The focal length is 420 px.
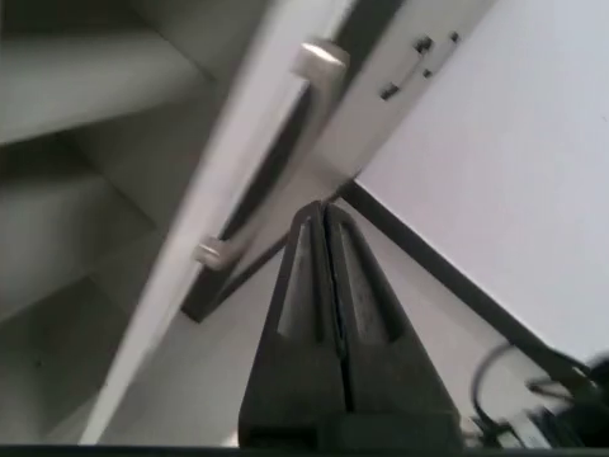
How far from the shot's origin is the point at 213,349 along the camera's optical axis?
959 mm

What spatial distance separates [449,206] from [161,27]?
0.931 m

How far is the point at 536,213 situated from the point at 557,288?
21.4 centimetres

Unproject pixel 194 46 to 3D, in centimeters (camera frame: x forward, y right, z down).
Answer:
(34.0, -9.2, -15.1)

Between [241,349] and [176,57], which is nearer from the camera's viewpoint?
[176,57]

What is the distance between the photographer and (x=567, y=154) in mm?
1008

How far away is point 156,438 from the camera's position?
0.758 metres

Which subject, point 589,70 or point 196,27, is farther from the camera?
point 589,70

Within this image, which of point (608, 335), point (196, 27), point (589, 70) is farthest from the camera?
point (608, 335)

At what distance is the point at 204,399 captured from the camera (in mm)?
857

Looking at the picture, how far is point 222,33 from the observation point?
1.061 ft

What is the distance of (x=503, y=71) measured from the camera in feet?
3.195

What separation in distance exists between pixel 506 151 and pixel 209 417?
93.8cm

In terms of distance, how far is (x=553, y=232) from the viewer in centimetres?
109.0

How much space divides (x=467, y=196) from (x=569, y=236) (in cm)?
27.2

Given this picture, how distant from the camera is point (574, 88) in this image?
0.949 m

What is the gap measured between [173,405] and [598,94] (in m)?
1.132

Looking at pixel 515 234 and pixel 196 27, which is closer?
pixel 196 27

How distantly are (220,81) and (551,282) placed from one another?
1.094 meters

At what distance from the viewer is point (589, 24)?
2.918 ft

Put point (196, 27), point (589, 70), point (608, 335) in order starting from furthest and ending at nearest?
point (608, 335) > point (589, 70) > point (196, 27)

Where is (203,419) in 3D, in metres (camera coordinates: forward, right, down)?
(0.824, -0.206, 0.388)

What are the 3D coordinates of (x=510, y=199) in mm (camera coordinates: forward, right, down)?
(1100, 536, -74)
